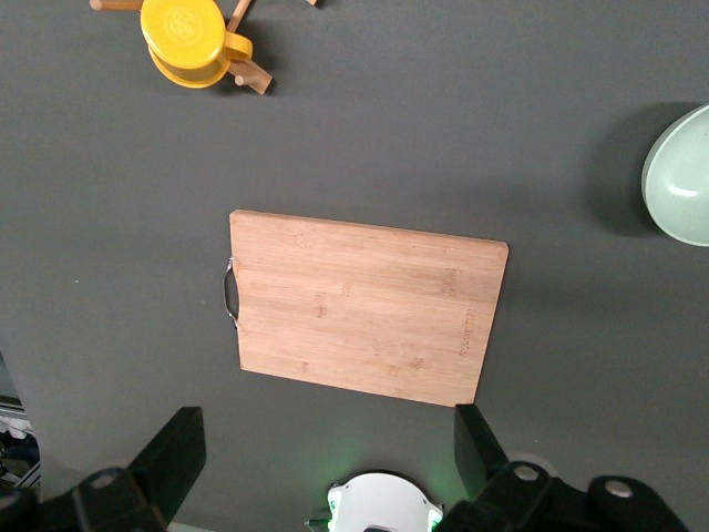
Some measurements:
the wooden cutting board located at (370, 309) measured width: 13 in.
